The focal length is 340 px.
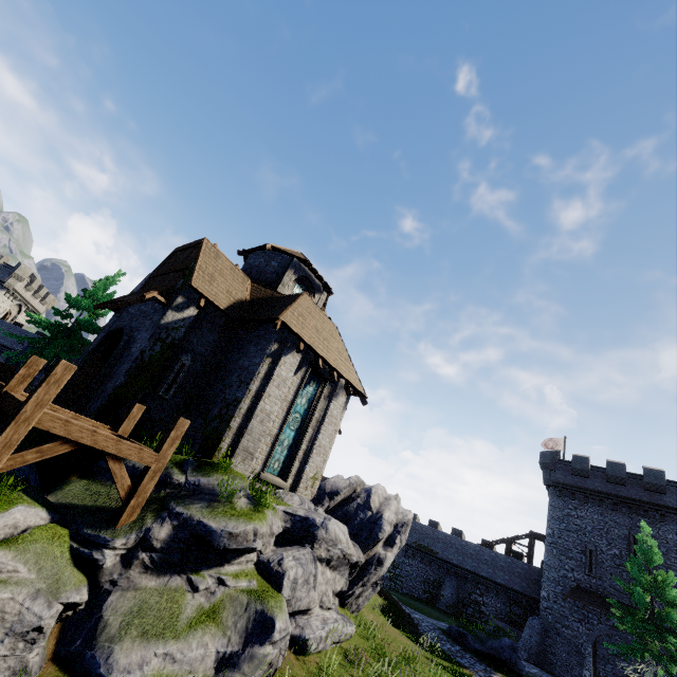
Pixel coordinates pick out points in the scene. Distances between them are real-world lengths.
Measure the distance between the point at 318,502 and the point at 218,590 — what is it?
722 cm

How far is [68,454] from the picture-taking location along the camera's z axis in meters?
9.59

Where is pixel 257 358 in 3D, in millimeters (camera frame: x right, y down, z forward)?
(-3233, 782, 13523)

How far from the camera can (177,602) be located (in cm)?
782

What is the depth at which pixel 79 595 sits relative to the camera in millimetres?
6988

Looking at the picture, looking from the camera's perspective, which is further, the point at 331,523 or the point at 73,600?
the point at 331,523

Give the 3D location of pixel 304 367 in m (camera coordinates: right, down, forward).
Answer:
(-1.52, 1.29, 15.00)

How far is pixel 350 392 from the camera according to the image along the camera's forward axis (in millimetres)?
16516

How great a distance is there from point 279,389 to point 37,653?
889 cm

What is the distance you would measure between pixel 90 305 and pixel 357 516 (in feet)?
70.7

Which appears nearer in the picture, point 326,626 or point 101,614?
point 101,614

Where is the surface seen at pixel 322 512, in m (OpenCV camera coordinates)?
(-0.68, 7.23, 14.06)

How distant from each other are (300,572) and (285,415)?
5.65 m

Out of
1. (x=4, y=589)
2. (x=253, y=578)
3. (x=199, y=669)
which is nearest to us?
(x=4, y=589)

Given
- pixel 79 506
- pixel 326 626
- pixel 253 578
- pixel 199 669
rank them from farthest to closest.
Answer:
pixel 326 626 > pixel 253 578 > pixel 79 506 > pixel 199 669

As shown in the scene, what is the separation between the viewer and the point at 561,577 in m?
28.8

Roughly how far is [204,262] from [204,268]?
0.34m

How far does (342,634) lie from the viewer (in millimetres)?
11547

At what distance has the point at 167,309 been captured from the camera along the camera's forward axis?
523 inches

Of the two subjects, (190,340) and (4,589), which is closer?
(4,589)

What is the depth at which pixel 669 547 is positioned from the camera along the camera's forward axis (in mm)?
26453

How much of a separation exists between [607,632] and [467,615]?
12.1 m

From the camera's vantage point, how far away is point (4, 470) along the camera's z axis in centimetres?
656
